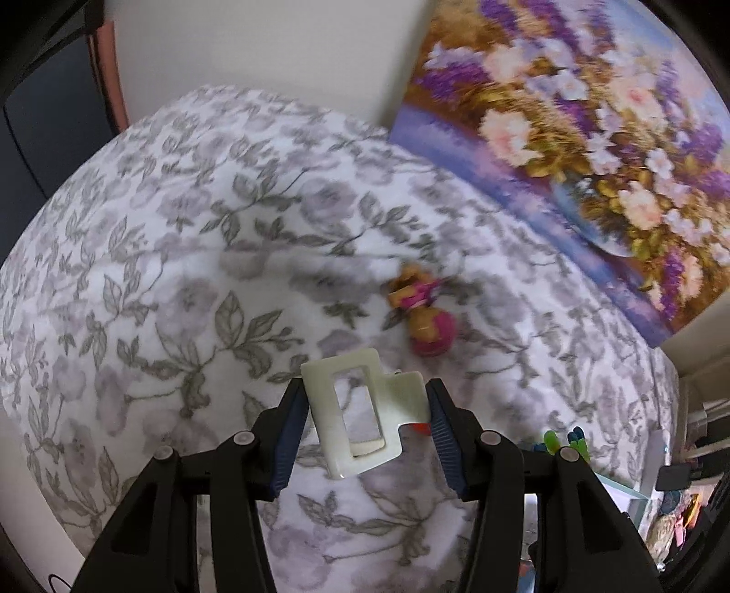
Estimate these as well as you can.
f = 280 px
What's the distance from my viewpoint to the spot at pixel <148, 255>, in centimetres? Roughly is fine. Digits only.

22

What's the distance from my viewpoint to the spot at pixel <328, 230>, in centimetres? Roughly is fine. Digits only.

27

What's the distance from my viewpoint to the spot at pixel <211, 269>, in centimetres? Roughly is fine. Digits only.

23

What's the distance from my viewpoint to the spot at pixel <513, 125>, in centimetres? Roughly is fine. Digits only.

25

What's the distance from my viewpoint to the spot at pixel <363, 359>, in centimetres? Roughly is fine. Digits only.

11

What's the distance from my viewpoint to the spot at pixel <493, 438>, in centimetres? Roughly is fine. Digits only.

7

